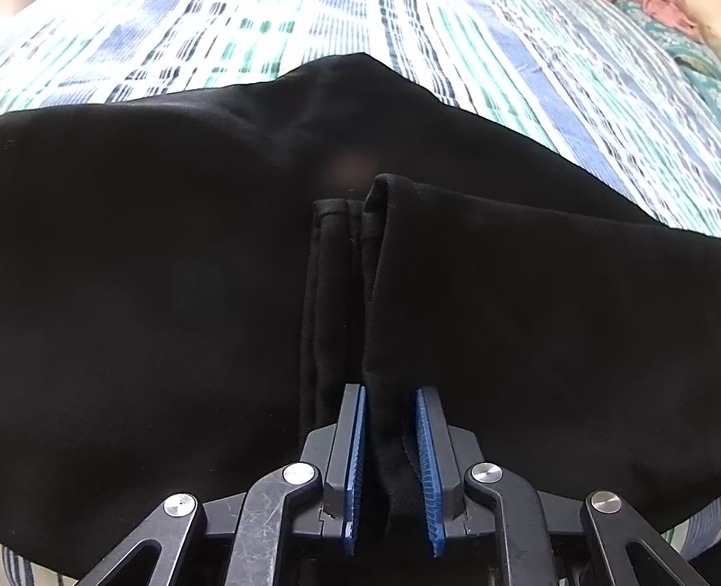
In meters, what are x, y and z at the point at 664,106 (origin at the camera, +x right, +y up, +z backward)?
(0.513, 0.326, -0.465)

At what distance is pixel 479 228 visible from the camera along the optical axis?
0.472 feet

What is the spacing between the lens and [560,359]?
132 millimetres

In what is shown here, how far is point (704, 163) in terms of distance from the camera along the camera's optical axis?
0.383 m

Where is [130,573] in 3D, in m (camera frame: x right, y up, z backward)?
(-0.042, -0.050, -0.048)

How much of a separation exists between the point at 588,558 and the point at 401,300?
9.2 cm

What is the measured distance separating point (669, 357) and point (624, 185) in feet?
0.565

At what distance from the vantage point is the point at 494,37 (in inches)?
14.41

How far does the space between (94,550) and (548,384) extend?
165 millimetres

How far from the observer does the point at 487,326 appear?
0.132 m

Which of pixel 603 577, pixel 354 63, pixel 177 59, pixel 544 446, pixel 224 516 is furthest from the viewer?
pixel 177 59

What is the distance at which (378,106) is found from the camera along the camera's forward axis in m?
0.180

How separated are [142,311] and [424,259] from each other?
0.097 meters

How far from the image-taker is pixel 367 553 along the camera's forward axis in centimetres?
9.2

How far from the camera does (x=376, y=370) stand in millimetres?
115

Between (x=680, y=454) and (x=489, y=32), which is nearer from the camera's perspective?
(x=680, y=454)

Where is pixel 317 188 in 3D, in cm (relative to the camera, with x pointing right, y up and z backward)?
(-1.8, 4.2, -15.4)

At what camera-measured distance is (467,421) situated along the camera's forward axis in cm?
11.8

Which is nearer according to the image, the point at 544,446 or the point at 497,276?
the point at 544,446

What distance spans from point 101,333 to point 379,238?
0.101 meters

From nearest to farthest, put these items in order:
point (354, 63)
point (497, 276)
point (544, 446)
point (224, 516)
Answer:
point (224, 516) < point (544, 446) < point (497, 276) < point (354, 63)

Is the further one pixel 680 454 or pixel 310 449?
pixel 680 454
